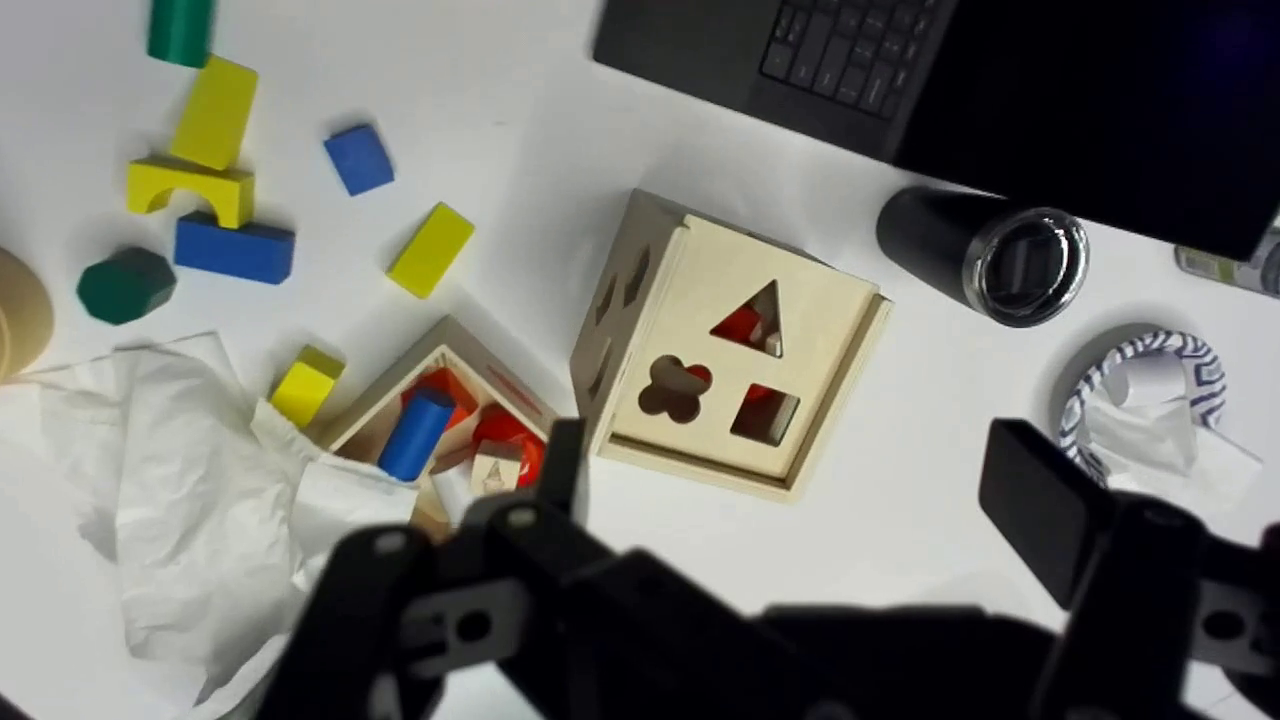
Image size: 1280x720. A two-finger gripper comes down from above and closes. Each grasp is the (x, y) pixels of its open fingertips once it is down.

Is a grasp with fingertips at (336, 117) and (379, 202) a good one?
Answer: Yes

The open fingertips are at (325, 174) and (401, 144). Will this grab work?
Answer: Yes

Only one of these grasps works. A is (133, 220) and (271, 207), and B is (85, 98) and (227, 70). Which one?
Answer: A

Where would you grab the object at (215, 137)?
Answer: [[168, 228], [272, 192]]

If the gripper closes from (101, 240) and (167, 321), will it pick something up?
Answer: Yes

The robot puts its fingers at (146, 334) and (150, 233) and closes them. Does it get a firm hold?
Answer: Yes

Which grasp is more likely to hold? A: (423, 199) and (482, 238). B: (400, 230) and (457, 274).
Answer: B

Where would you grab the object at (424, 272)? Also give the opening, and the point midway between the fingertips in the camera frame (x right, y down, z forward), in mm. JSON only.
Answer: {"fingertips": [[396, 229], [461, 276]], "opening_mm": 51, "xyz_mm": [-145, -74, 493]}

